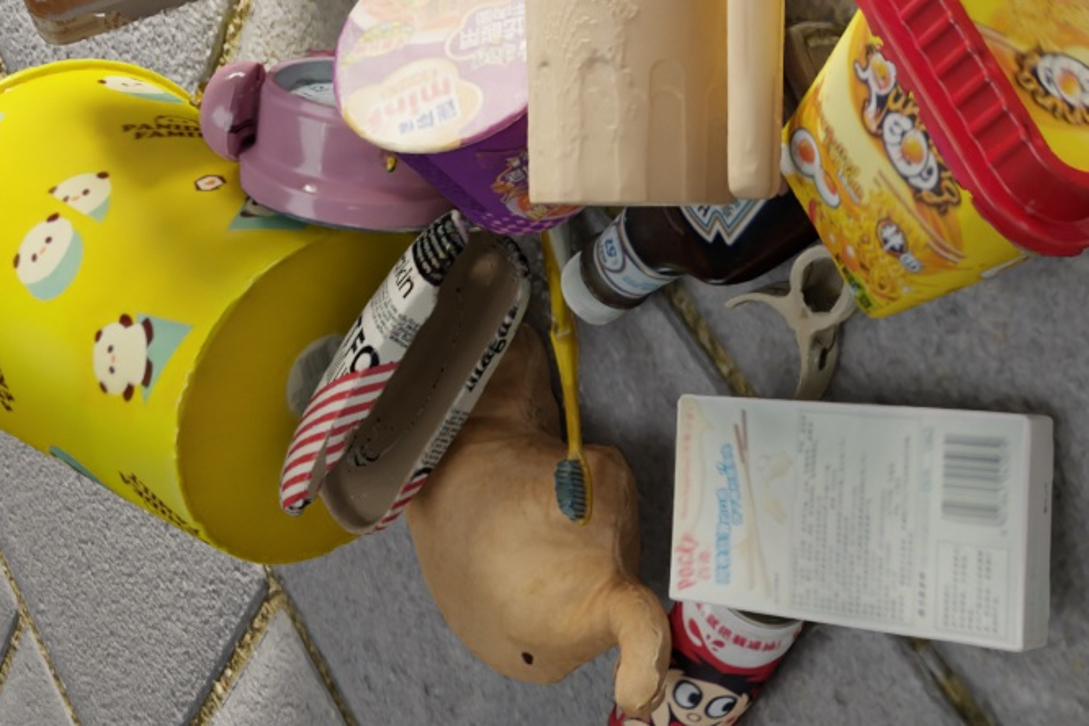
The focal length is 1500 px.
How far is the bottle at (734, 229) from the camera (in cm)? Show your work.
Edges: (841, 28), (574, 309)
True size ≈ 16.4 cm
Apparent size = √((841 − 574)² + (309 − 28)²) = 388 px
Depth = focal length × true size ÷ apparent size = 1500 × 16.4 ÷ 388 = 63.4 cm
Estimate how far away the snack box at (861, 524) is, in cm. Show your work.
Edges: (673, 512), (1050, 534)
True size ≈ 14.7 cm
Apparent size = √((1050 − 673)² + (534 − 512)²) = 378 px
Depth = focal length × true size ÷ apparent size = 1500 × 14.7 ÷ 378 = 58.3 cm
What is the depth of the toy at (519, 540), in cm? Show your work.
Edges: (464, 425), (653, 707)
True size ≈ 16.4 cm
Apparent size = √((653 − 464)² + (707 − 425)²) = 339 px
Depth = focal length × true size ÷ apparent size = 1500 × 16.4 ÷ 339 = 72.6 cm
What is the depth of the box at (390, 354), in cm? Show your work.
Edges: (458, 213), (286, 513)
True size ≈ 16.5 cm
Apparent size = √((458 − 286)² + (513 − 213)²) = 346 px
Depth = focal length × true size ÷ apparent size = 1500 × 16.5 ÷ 346 = 71.5 cm
